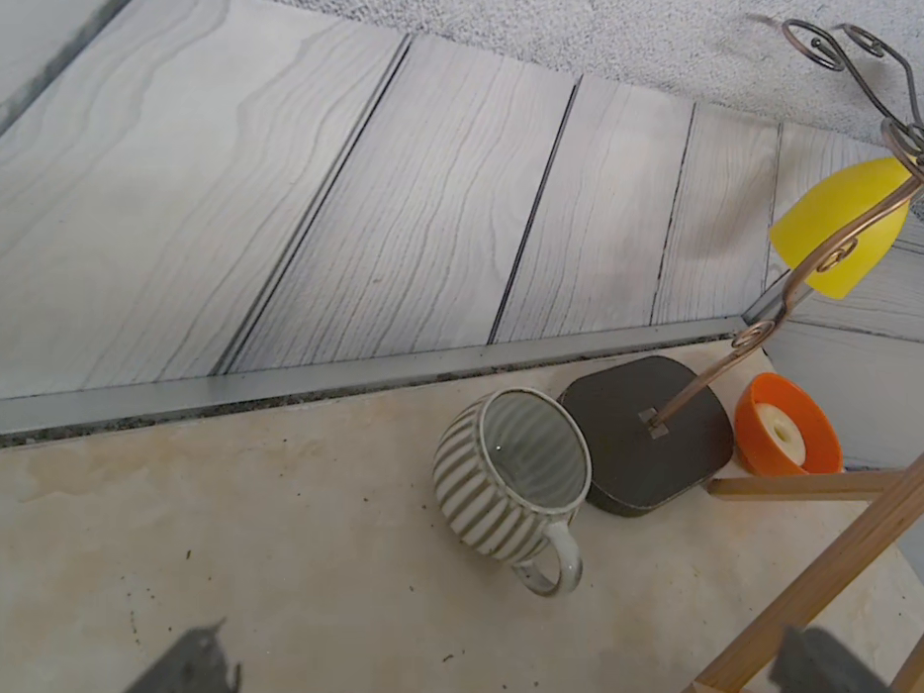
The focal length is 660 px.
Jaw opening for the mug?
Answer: 3.8 in
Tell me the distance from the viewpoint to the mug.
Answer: 17.3 in
